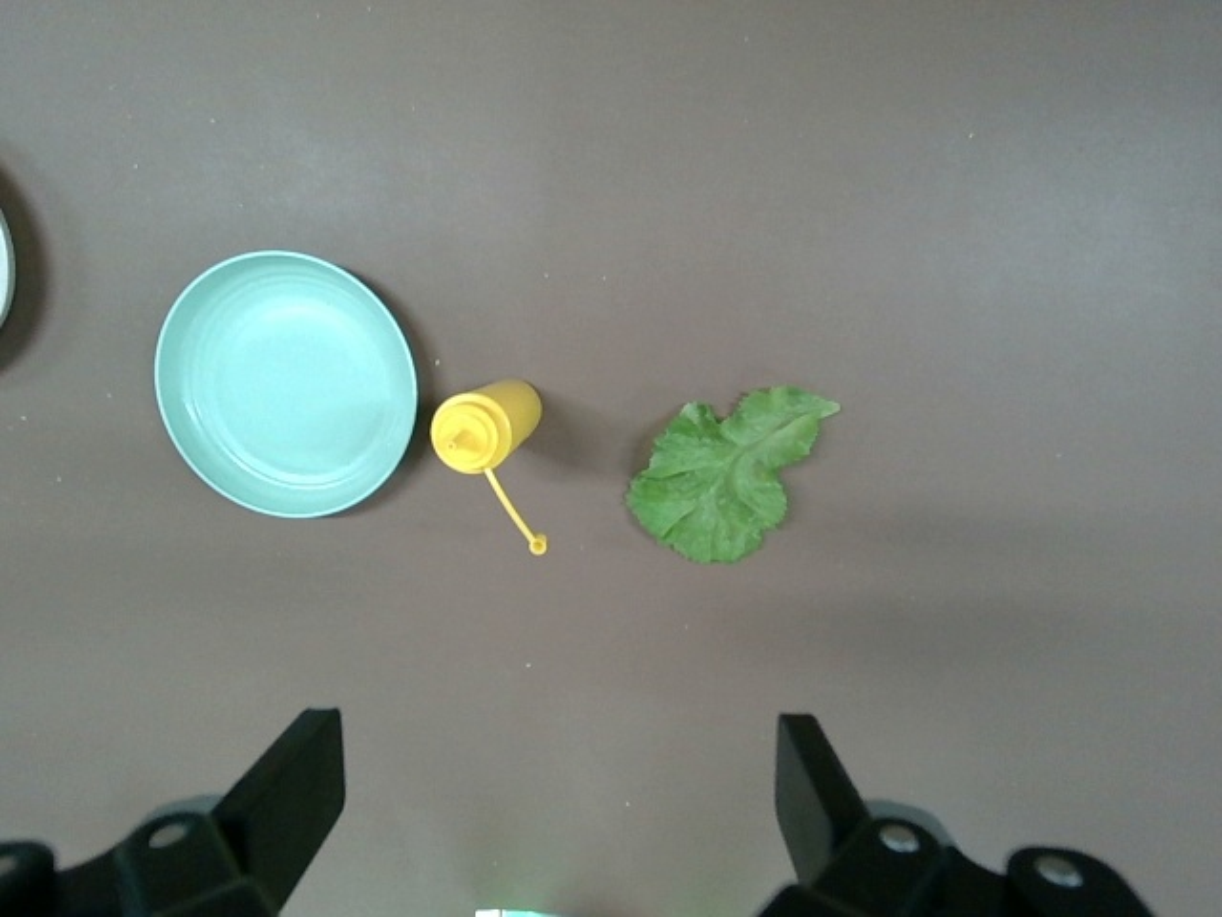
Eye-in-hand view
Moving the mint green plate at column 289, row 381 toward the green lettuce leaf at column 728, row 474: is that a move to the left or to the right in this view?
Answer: right
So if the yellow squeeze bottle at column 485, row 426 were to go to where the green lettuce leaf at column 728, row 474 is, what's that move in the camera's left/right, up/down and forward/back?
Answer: 158 mm to the right, 29 mm down and 140 mm forward
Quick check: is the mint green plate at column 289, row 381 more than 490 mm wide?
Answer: no
